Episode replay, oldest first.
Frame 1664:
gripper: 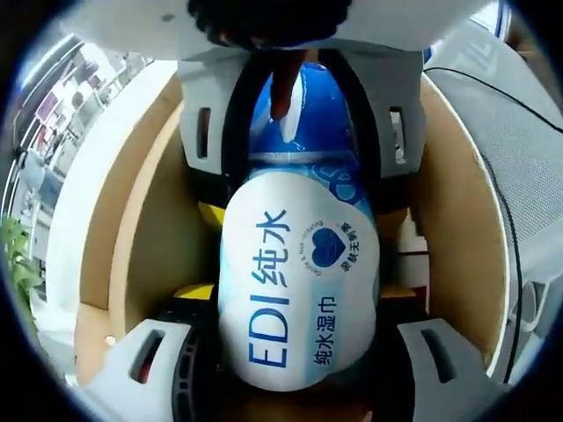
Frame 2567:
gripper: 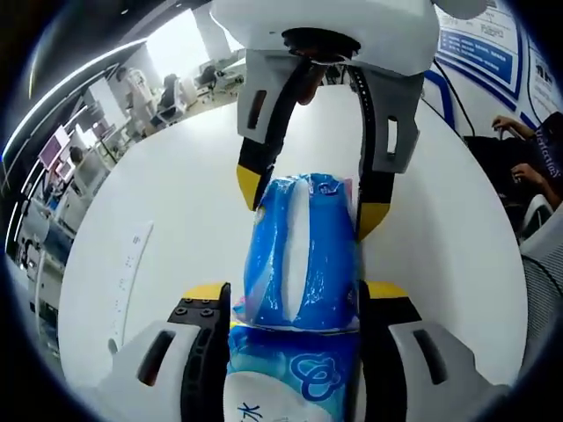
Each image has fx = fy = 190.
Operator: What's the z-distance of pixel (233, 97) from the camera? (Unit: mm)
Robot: Approx. 2989mm
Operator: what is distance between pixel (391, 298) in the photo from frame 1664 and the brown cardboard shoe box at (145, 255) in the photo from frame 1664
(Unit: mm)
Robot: Approx. 119mm
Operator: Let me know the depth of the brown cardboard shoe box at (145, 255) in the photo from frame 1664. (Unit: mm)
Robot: Approx. 63mm
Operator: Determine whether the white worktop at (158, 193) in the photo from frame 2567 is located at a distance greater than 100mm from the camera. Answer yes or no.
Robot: Yes
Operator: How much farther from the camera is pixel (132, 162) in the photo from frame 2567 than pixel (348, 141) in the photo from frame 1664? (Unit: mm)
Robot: 358mm
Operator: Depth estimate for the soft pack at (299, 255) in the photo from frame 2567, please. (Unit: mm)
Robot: Approx. 118mm
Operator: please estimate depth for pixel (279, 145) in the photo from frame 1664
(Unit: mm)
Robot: Approx. 113mm
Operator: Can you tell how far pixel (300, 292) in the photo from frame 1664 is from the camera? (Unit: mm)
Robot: Approx. 72mm
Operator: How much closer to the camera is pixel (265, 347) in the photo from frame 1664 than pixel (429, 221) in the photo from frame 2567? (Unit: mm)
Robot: 99mm
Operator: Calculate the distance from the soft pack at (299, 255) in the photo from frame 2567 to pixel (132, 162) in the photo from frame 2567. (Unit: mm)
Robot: Approx. 683mm
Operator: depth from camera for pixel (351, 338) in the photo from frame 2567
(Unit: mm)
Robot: Approx. 88mm
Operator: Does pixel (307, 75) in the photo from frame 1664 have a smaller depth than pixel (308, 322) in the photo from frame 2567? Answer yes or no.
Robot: No
